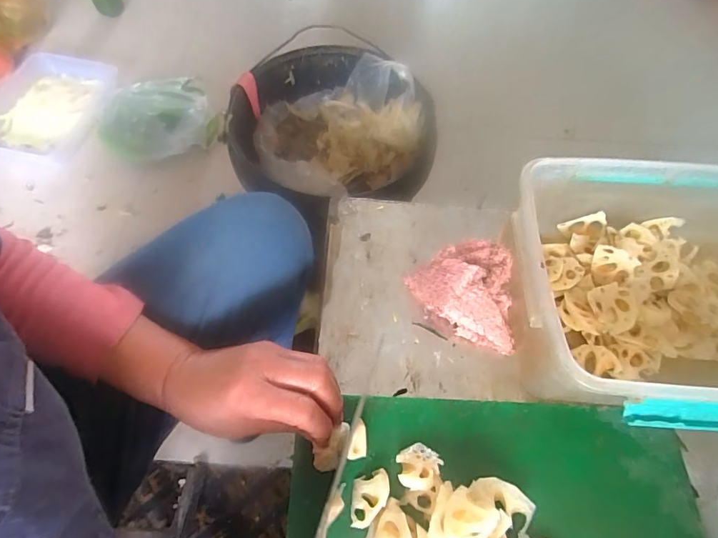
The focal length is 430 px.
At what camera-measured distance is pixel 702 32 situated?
4.972 feet

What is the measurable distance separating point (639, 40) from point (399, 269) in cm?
172.2

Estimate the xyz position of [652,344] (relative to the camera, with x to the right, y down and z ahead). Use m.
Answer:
(0.269, 0.068, 0.398)

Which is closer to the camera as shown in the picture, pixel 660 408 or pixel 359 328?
pixel 660 408

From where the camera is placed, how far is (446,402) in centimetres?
37.3

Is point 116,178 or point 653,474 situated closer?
point 653,474

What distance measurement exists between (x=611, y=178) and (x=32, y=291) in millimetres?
505

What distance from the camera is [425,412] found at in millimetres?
368

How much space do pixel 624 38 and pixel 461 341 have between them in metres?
1.753

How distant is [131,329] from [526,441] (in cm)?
33.9

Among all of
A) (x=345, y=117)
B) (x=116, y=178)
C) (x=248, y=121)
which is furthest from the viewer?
(x=116, y=178)

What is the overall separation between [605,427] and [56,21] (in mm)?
1644

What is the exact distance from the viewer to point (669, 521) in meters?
0.342

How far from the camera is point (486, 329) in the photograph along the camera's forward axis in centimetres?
40.1

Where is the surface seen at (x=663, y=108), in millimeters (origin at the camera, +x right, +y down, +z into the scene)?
(1287, -682, 1806)

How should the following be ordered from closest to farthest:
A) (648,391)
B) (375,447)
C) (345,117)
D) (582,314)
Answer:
(648,391) < (375,447) < (582,314) < (345,117)

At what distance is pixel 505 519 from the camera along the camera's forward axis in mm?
316

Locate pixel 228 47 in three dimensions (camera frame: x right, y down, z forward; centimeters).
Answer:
(-50.9, -86.2, 162.0)

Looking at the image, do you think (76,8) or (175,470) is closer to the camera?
(175,470)

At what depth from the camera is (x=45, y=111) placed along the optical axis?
3.300 feet

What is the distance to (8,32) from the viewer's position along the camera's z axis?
1065 mm

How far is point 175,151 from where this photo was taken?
0.945 metres

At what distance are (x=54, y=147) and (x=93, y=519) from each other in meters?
1.006
